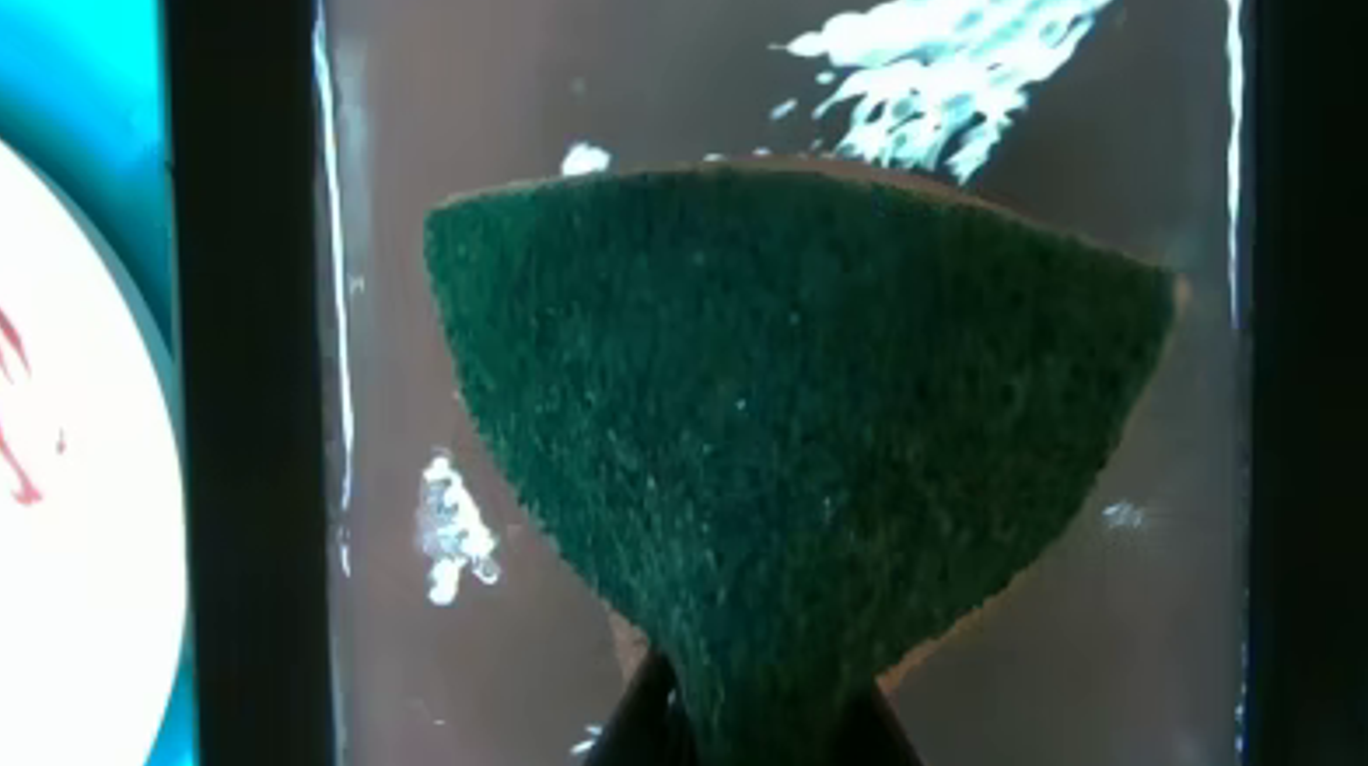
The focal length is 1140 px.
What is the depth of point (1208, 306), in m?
0.203
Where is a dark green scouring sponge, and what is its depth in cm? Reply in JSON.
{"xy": [802, 369], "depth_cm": 7.9}
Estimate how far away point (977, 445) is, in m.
0.080
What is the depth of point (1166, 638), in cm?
20.7
